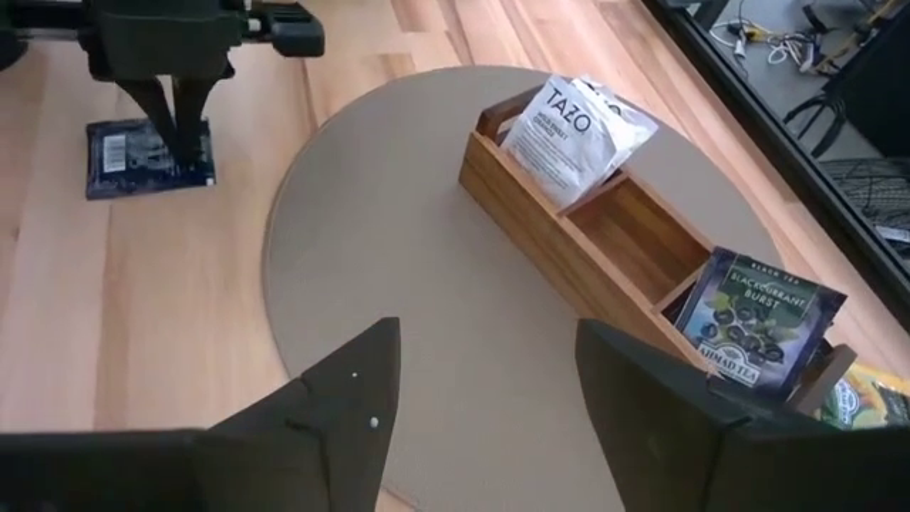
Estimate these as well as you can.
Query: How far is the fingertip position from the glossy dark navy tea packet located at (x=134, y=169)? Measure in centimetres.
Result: 30.7
